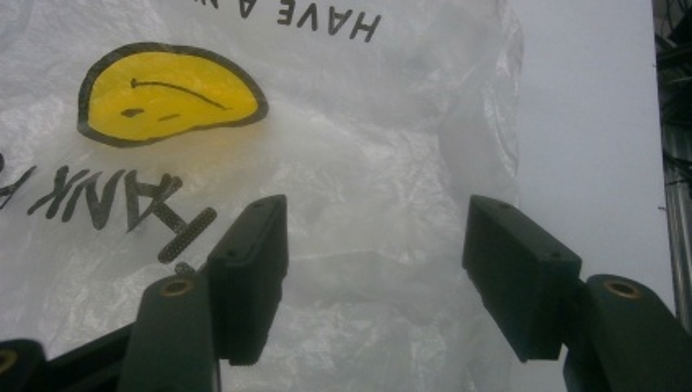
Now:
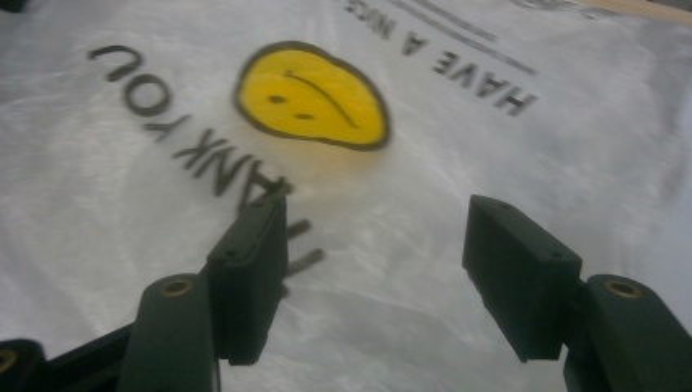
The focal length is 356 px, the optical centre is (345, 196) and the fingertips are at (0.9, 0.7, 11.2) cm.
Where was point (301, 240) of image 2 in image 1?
[211, 229]
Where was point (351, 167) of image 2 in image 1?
[237, 143]
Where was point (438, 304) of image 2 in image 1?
[366, 239]
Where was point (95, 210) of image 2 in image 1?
out of view
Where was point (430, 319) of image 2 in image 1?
[364, 255]
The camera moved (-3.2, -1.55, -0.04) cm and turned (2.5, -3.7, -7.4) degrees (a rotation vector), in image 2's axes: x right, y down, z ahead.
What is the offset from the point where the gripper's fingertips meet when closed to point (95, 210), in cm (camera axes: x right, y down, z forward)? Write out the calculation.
Same point in image 1: out of view, so can't triangulate
Estimated depth ≈ 19.1 cm
Right of the camera ≈ -13.6 cm
Down from the camera ≈ 0.8 cm
From the fingertips = (right, down, depth) - fingertips = (-13.6, 0.8, 19.1) - (0.9, 0.7, 11.2) = (-14.5, 0.1, 7.9) cm
Between the fingers? no
